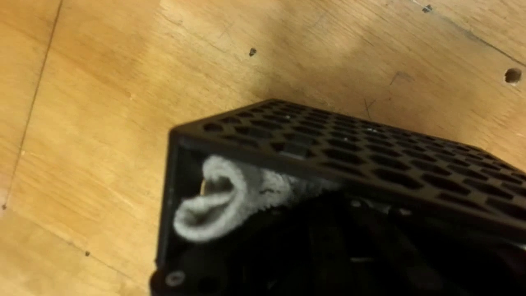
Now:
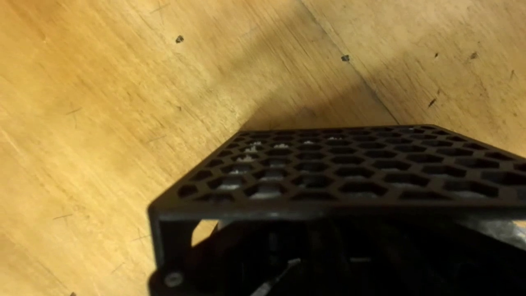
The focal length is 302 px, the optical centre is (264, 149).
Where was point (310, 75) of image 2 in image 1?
[394, 39]
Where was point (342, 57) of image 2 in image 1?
[424, 9]
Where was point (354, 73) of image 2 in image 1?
[441, 20]
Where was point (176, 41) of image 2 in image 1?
[250, 54]
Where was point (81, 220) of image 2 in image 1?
hidden
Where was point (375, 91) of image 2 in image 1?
[471, 31]
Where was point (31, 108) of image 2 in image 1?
[134, 163]
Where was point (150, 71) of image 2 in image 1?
[232, 92]
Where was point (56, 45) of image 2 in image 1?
[141, 98]
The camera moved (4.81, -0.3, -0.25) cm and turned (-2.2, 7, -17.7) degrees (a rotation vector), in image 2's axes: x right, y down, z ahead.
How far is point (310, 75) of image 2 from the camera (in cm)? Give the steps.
Match in image 1: (394, 39)
Lens distortion: small
Without the rotation = (394, 39) rotated by (2.2, -7, 17.7) degrees = (381, 69)
Disparity in x = 381 - 310 = 71 px
Pixels from centre = 381 - 264 = 117 px
Depth = (focal length * move right - pixels from centre * move ahead) / disparity = (302 * 4.81 - 117 * (-0.25)) / 71 = (1452.62 - (-29.25)) / 71 = 1481.87 / 71 = 20.9 cm
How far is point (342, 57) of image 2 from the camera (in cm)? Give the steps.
Match in image 1: (424, 9)
Lens distortion: small
Without the rotation = (424, 9) rotated by (2.2, -7, 17.7) degrees = (416, 52)
Disparity in x = 416 - 342 = 74 px
Pixels from centre = 416 - 264 = 152 px
Depth = (focal length * move right - pixels from centre * move ahead) / disparity = (302 * 4.81 - 152 * (-0.25)) / 74 = (1452.62 - (-38)) / 74 = 1490.62 / 74 = 20.1 cm
